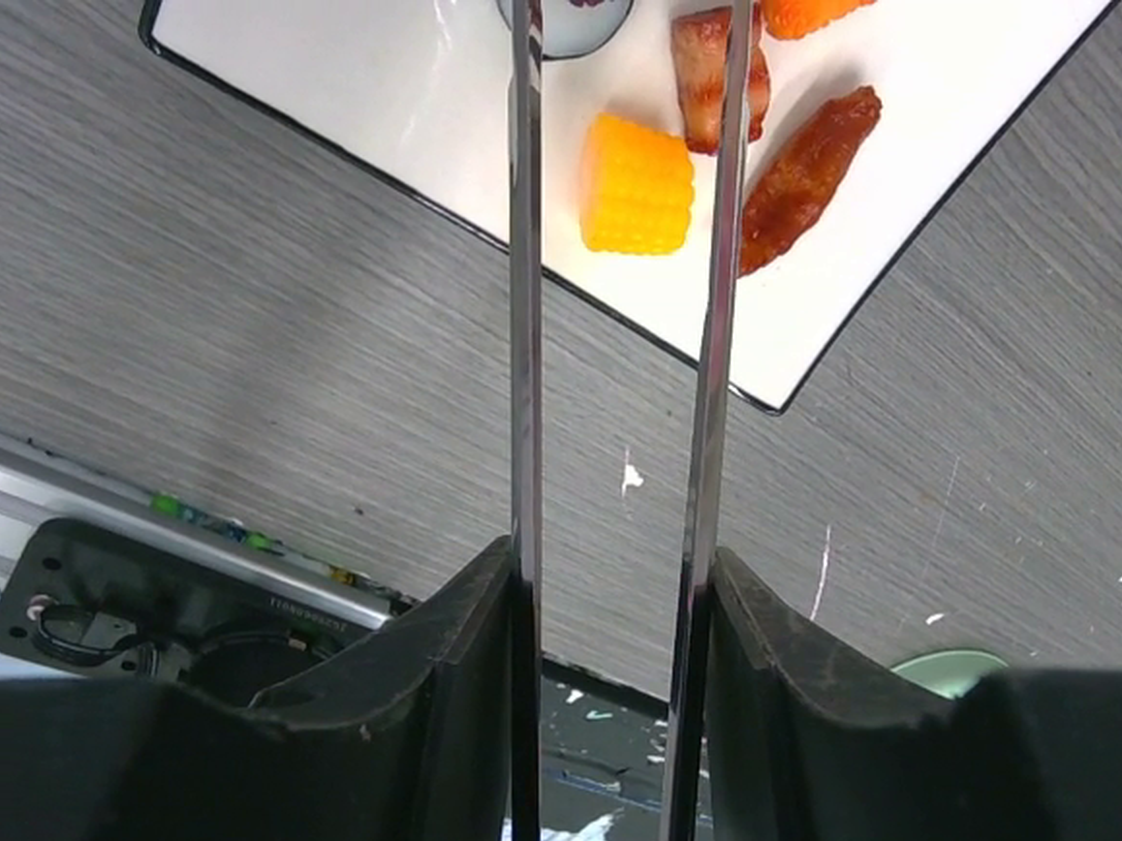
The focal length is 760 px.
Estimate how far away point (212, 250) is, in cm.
23.1
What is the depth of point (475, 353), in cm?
26.4
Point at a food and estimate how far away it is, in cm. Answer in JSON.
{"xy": [797, 188], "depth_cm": 22.1}
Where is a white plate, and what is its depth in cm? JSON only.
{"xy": [400, 82], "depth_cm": 19.7}
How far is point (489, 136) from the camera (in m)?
0.209
